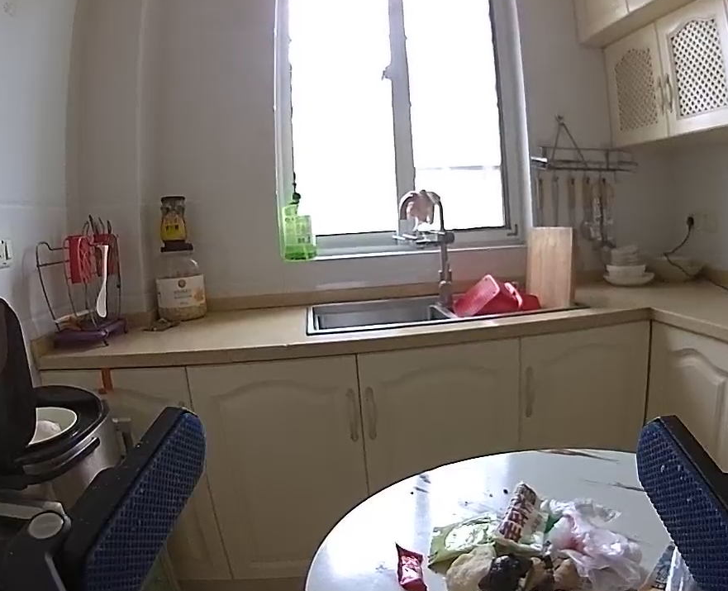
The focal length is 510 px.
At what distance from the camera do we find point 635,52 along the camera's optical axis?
171.7 centimetres

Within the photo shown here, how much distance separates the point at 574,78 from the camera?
1.93 meters

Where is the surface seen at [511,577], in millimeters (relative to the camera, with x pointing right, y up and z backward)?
(130, -267, -436)

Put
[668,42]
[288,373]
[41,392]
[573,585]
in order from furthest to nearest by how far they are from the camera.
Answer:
[668,42]
[288,373]
[41,392]
[573,585]

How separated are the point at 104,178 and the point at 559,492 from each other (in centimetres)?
154.0

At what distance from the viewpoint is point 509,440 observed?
1.37 meters

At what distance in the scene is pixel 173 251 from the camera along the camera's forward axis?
167.5 cm

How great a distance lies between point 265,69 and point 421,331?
110.9 centimetres

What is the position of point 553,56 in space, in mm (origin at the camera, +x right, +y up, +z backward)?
(752, 975, -1911)

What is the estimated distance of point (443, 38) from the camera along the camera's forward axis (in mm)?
1973

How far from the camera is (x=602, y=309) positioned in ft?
4.66

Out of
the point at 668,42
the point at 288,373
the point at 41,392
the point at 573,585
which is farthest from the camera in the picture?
the point at 668,42

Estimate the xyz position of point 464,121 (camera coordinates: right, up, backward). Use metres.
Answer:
(0.389, 0.689, -1.997)

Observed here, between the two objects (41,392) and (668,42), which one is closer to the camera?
(41,392)

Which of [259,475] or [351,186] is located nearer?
[259,475]

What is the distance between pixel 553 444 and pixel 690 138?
1.21m

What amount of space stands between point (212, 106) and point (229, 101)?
0.06 meters

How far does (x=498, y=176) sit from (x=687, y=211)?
0.86 m

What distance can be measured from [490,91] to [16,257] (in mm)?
1799

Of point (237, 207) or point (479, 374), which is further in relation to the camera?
point (237, 207)

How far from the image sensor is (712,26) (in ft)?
4.17

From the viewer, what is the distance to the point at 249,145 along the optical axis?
176.6 centimetres

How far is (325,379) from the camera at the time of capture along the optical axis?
129.7 cm
